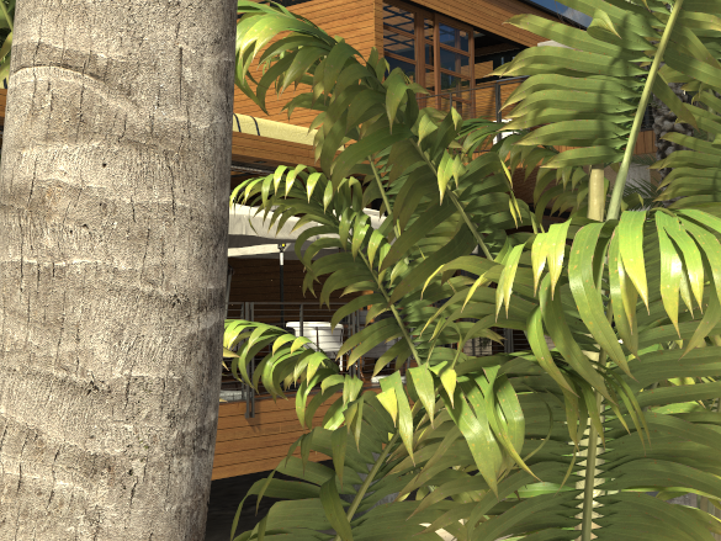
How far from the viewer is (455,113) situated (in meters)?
2.95

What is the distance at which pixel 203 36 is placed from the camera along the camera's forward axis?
72.7 inches

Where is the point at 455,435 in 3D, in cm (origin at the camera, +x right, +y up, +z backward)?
(24, -42, -280)

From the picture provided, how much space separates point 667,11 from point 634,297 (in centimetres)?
170

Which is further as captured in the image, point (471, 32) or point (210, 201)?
point (471, 32)

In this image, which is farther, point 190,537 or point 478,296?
point 478,296

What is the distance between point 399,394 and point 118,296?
1007 mm

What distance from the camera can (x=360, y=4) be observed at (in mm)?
17597

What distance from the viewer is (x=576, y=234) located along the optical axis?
2174 millimetres

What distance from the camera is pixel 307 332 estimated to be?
1362 centimetres

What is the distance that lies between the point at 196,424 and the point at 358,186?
3.39 meters

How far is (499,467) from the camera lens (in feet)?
8.43

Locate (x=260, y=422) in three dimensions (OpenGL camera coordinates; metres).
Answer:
(-1.01, -1.53, -11.24)

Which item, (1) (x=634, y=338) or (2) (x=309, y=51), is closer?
(1) (x=634, y=338)

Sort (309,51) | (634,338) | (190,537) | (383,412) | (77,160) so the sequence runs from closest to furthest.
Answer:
(77,160)
(190,537)
(634,338)
(383,412)
(309,51)

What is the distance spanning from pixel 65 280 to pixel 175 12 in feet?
1.57

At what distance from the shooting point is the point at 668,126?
37.0ft

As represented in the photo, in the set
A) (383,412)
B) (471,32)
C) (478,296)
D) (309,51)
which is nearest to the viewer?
(478,296)

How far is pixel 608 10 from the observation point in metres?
3.34

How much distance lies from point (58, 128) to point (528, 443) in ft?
5.45

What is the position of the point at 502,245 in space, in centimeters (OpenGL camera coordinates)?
(43, 8, -334)

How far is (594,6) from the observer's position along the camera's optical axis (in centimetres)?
332

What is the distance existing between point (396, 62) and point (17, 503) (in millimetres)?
16881
